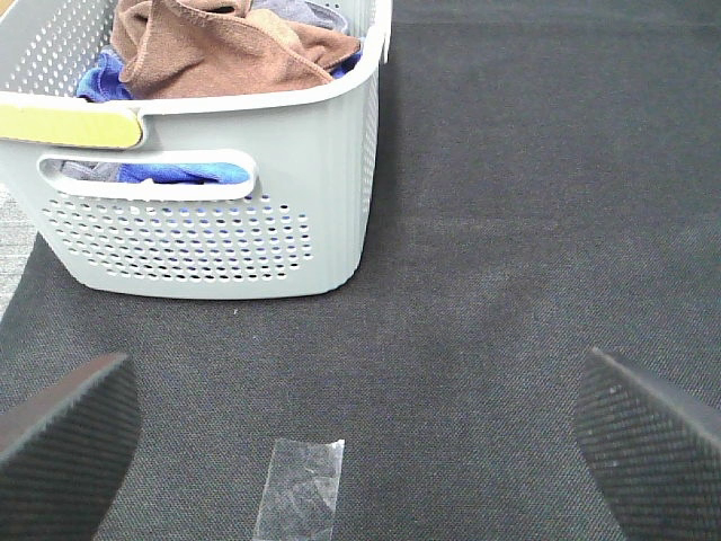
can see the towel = YES
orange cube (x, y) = orange cube not found
